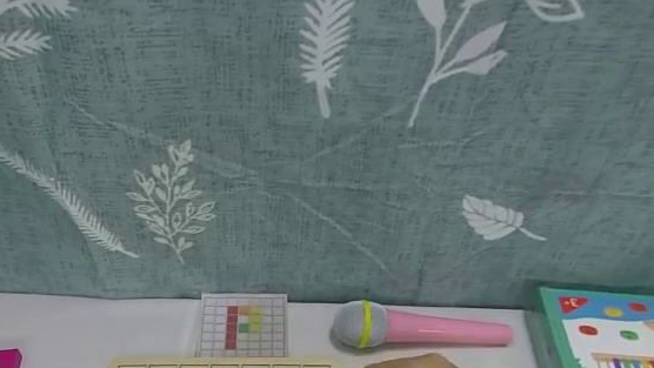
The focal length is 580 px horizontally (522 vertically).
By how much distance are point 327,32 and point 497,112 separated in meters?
0.153

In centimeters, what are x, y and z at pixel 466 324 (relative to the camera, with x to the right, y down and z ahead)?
(13.8, 15.5, 57.0)

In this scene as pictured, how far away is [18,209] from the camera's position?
517 mm

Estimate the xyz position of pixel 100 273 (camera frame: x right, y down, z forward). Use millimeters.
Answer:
(-227, 99, 563)

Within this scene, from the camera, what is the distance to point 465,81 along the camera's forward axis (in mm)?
460

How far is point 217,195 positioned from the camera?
1.736ft

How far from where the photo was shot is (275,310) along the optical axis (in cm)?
59.5

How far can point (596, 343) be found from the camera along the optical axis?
1.754 ft

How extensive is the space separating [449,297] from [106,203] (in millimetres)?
370

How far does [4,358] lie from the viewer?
0.507 m

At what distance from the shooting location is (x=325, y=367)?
537 mm

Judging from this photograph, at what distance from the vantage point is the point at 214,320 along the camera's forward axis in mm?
576

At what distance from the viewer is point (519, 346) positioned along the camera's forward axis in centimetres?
58.3

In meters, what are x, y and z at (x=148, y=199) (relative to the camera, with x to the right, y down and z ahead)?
(-0.159, 0.016, 0.512)

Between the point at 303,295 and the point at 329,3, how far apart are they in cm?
33.5
